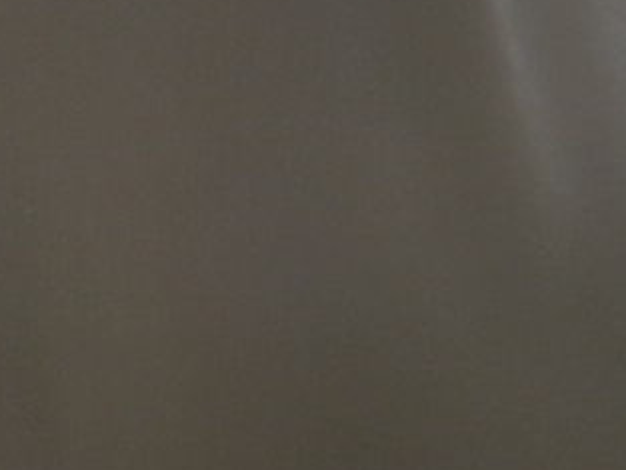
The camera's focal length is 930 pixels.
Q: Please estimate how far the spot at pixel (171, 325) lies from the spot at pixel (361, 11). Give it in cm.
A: approx 16.1cm
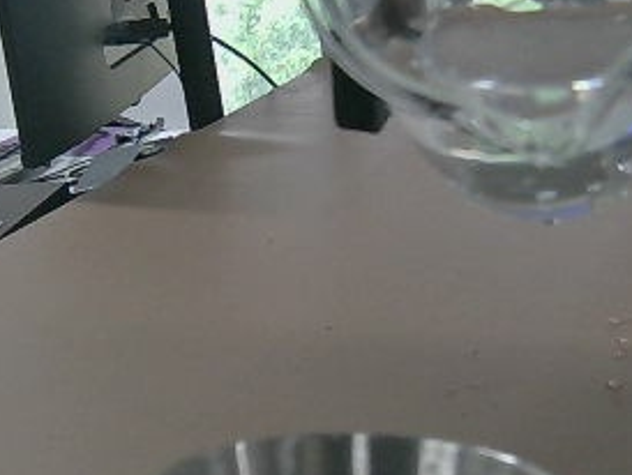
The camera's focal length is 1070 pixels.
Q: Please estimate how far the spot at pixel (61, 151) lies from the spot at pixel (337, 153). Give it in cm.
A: approx 25.9cm
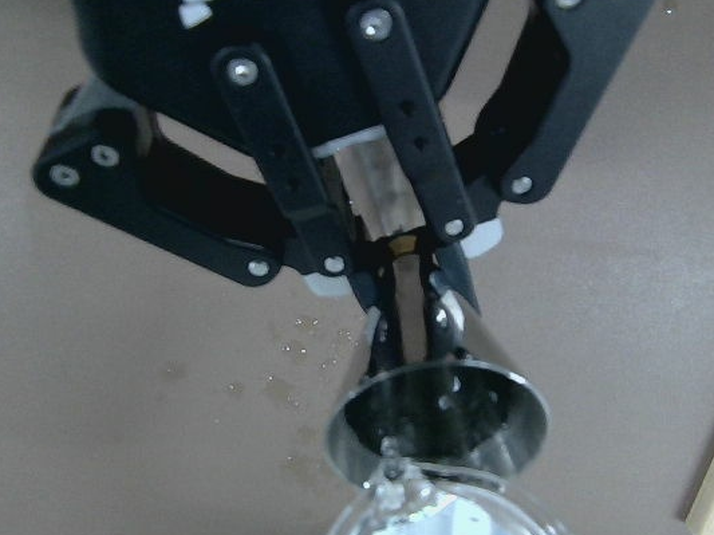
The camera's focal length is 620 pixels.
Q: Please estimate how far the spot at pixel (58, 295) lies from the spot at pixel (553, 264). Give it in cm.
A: approx 26.8cm
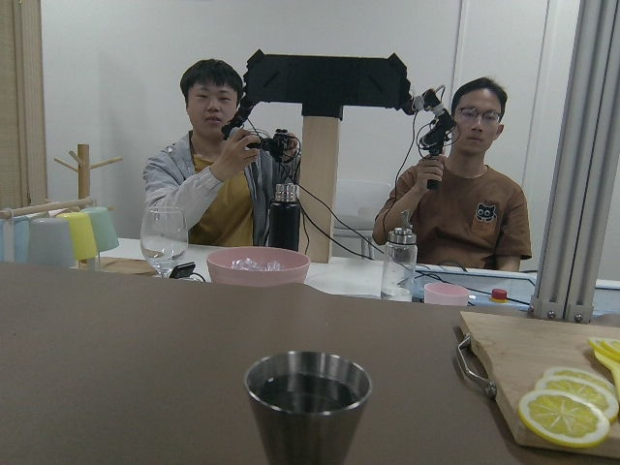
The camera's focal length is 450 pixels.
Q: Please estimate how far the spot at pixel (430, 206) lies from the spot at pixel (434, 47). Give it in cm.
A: approx 117.1cm
